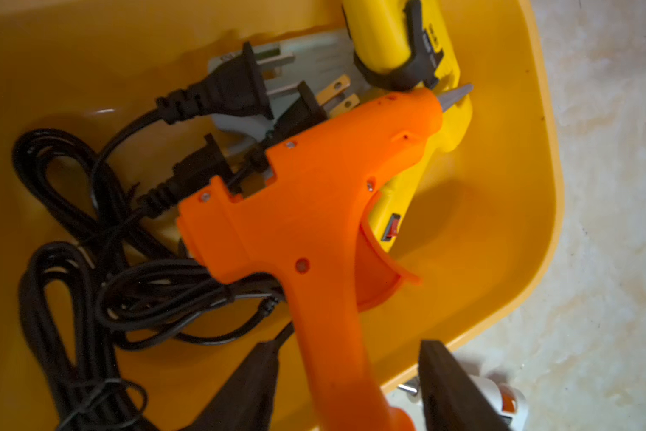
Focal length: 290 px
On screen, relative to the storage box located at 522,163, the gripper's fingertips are lower.
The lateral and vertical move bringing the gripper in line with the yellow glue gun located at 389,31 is 1.6 centimetres to the right and 9.1 centimetres up.
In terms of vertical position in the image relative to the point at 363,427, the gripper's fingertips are further up.
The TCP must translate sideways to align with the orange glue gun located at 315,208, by 1.0 centimetres to the left.
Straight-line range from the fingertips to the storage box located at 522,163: 13.2 centimetres.
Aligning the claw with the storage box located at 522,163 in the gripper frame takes 9.6 centimetres to the right and 3.2 centimetres up.
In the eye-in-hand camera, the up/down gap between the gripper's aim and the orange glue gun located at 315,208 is 4.3 centimetres up.
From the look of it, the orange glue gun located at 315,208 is 9.3 centimetres from the camera.
